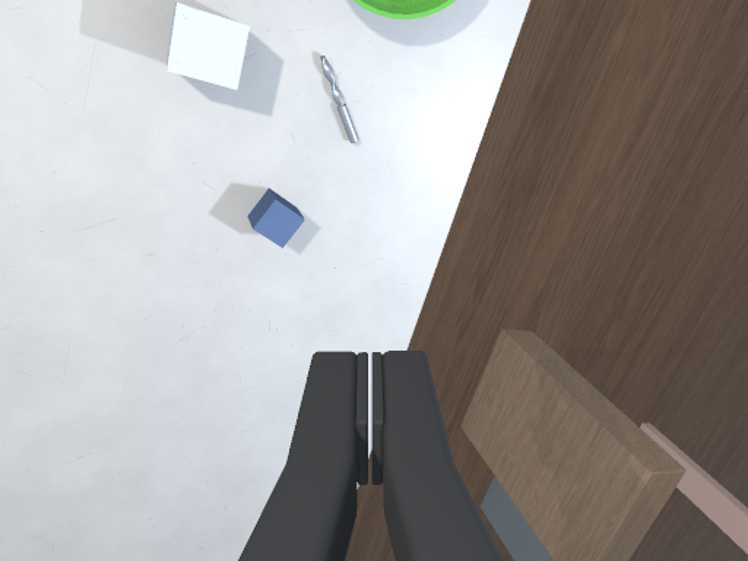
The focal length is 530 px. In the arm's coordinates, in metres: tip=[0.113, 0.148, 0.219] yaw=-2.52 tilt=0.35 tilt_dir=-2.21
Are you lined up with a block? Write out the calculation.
Block: pixel (206, 47)
Spot straight below the gripper: (220, 108)
Error right in the image ~ -0.006 m
Error up in the image ~ 0.041 m
Image right, in the arm's axes = (cos(yaw), sin(yaw)) = (cos(-2.52), sin(-2.52)) = (-0.813, -0.582)
Image up, in the arm's axes = (-sin(yaw), cos(yaw)) = (0.582, -0.813)
Move = error right * image right + error up * image up = -0.006 * (-0.813, -0.582) + 0.041 * (0.582, -0.813) = (0.029, -0.030) m
Goal = tip + move = (0.113, 0.148) + (0.029, -0.030) = (0.142, 0.118) m
Length of the move = sqrt(0.029**2 + (-0.030)**2) = 0.042 m
Lined up (within 0.02 m)? 0.042 >= 0.02, so no
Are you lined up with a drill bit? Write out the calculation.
Drill bit: pixel (339, 101)
Spot straight below the gripper: (220, 108)
Error right in the image ~ 0.084 m
Error up in the image ~ 0.000 m
Image right, in the arm's axes = (cos(yaw), sin(yaw)) = (cos(-2.52), sin(-2.52)) = (-0.813, -0.582)
Image up, in the arm's axes = (-sin(yaw), cos(yaw)) = (0.582, -0.813)
Move = error right * image right + error up * image up = 0.084 * (-0.813, -0.582) + 0.000 * (0.582, -0.813) = (-0.068, -0.049) m
Goal = tip + move = (0.113, 0.148) + (-0.068, -0.049) = (0.045, 0.099) m
Length of the move = sqrt((-0.068)**2 + (-0.049)**2) = 0.084 m
Lined up (within 0.02 m)? 0.084 >= 0.02, so no
